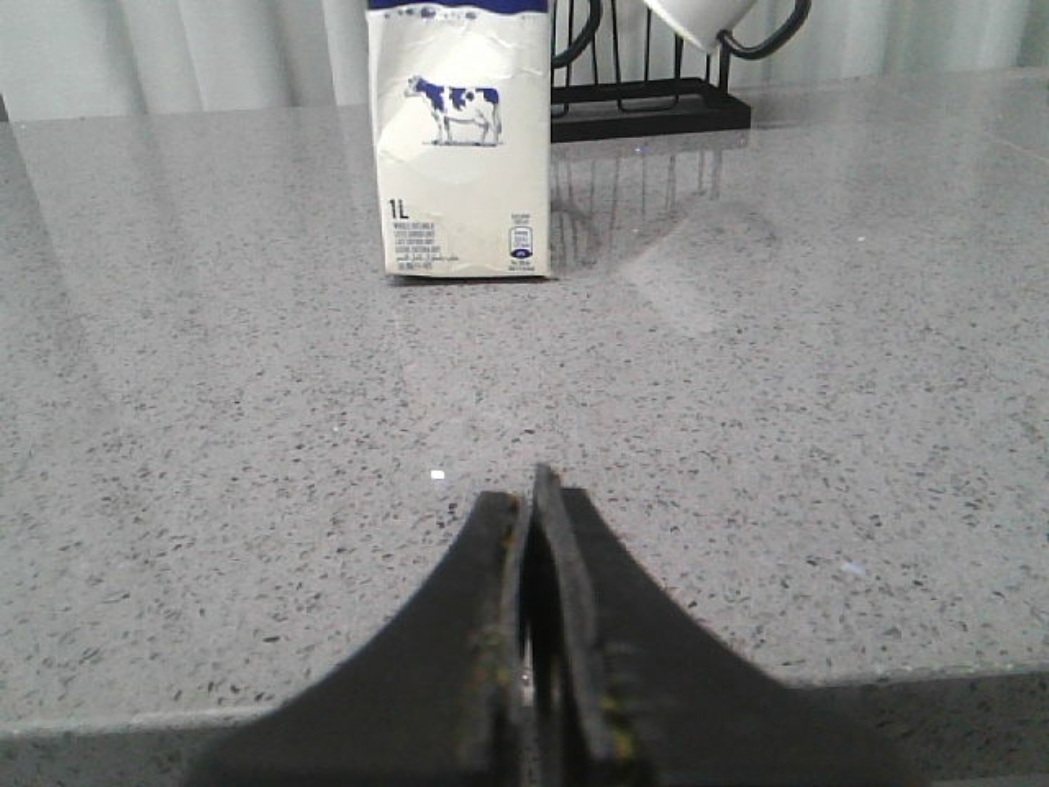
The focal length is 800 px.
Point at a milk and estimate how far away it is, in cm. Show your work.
Position in the image: (461, 72)
Opposite edges: (374, 138), (548, 138)
Apparent size = 548 - 374 = 174 px
Physical size ≈ 7.1 cm
Depth = focal length · physical size / apparent size = 800 · 7.1 / 174 = 32.6 cm
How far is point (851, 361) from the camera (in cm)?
28.4
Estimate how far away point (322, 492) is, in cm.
23.3
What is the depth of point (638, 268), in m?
0.368
